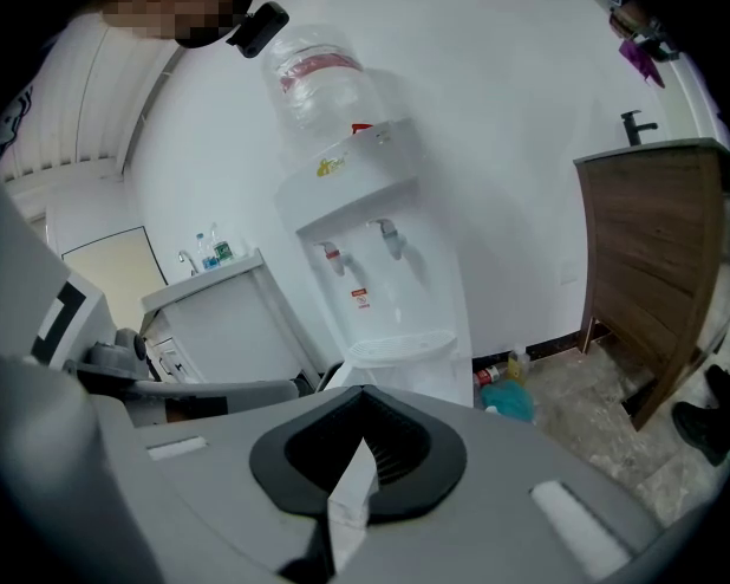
is the dispenser at (376, 261) nearer to camera compared to the spot at pixel (207, 343)
True or false?
Answer:
True
Is it more than 70 cm from the camera to the spot at pixel (481, 142)? True or false?
Answer:
False
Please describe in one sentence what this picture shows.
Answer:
A wide-angle view over a grey gripper shows a white water dispenser with a large bottle on top, standing against a white wall between a white counter and a brown wooden cabinet.
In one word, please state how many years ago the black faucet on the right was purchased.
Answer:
Unknown
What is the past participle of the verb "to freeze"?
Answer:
It is "frozen".
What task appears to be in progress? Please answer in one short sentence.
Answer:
The gripper appears to be positioned in front of a water dispenser, possibly to use it.
When you look at this photo, can you tell me which of the two, the spot at pixel (228, 261) or the spot at pixel (333, 322), is positioned farther away from the camera that took it?
Answer:
Out of the spot at pixel (228, 261) and the spot at pixel (333, 322), the one further from the camera is the spot at pixel (228, 261).
